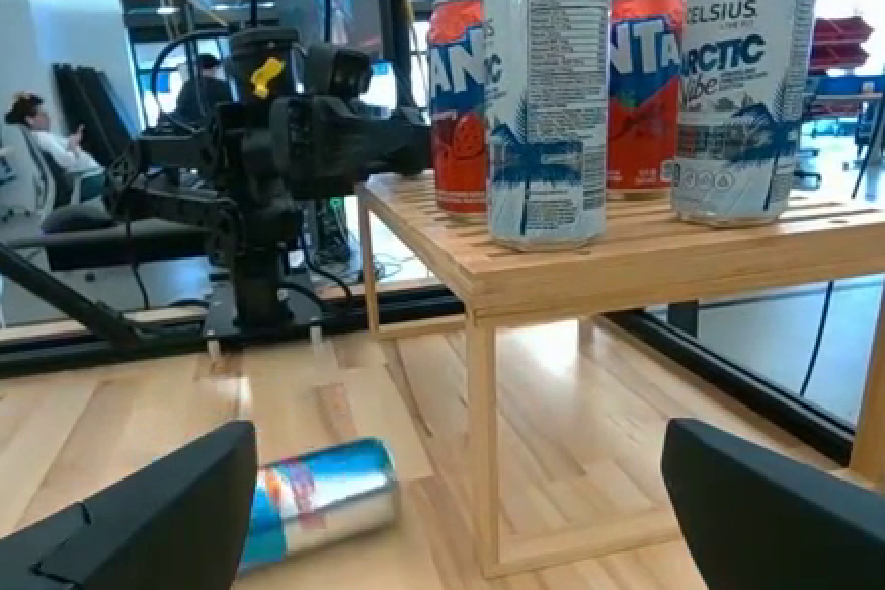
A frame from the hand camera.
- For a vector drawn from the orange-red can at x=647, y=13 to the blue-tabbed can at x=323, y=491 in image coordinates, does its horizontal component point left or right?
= left
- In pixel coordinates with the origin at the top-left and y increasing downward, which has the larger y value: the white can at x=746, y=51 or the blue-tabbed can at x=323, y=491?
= the blue-tabbed can
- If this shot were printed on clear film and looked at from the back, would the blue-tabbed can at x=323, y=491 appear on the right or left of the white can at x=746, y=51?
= right
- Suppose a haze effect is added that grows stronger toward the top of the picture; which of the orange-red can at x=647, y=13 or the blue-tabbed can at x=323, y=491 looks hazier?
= the orange-red can
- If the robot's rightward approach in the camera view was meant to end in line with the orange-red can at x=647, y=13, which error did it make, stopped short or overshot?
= stopped short
